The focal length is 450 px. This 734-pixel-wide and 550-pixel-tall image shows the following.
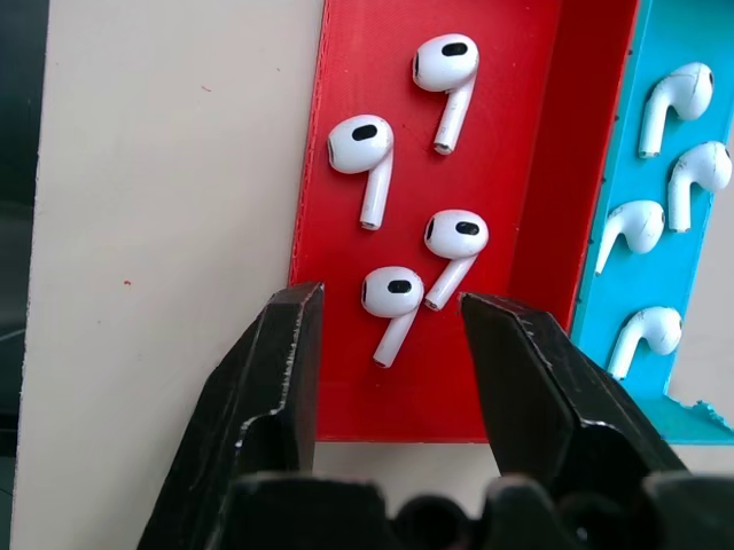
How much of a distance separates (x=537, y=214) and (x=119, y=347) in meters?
0.13

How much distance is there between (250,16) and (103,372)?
0.354 ft

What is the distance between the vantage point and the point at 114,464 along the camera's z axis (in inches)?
5.27

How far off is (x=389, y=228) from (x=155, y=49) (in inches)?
3.13

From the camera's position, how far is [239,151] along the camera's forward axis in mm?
127

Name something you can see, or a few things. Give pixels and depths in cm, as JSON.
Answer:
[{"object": "teal tray", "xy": [649, 372], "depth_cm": 16.4}, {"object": "shallow red plastic tray", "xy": [539, 172], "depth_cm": 13.8}, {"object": "neighbour", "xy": [454, 242], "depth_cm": 12.9}, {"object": "tiny glossy white plastic earbuds", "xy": [395, 300], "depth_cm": 12.7}]

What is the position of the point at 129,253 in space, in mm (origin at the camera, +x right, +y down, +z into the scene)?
(-65, -6, 125)

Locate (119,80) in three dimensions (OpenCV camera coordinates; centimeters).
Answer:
(-6.3, -5.1, 11.8)

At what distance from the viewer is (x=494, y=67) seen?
13.5cm

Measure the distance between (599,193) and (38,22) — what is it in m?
0.15

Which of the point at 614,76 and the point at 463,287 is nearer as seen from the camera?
the point at 614,76

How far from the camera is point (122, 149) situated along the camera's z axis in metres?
0.12

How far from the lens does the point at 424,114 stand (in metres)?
0.13

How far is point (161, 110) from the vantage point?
4.76 inches

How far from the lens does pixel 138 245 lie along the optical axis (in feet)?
0.41

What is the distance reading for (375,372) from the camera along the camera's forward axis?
14.3 centimetres
